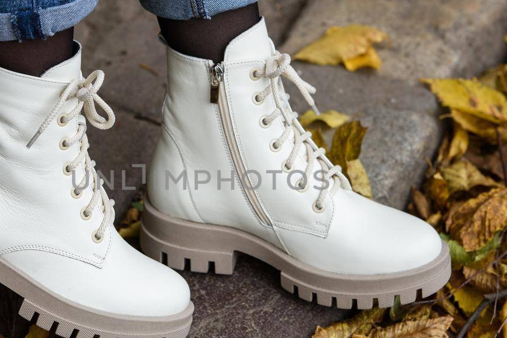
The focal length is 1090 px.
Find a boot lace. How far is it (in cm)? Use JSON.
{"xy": [83, 146], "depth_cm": 92.8}
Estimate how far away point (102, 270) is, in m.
0.94
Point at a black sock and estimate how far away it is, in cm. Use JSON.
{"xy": [28, 52], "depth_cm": 85.7}
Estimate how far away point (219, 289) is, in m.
1.04
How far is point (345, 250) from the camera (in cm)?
97.8
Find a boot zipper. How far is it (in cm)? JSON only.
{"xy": [232, 141], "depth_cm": 96.7}
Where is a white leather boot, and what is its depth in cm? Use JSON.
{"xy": [31, 210], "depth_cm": 92.1}
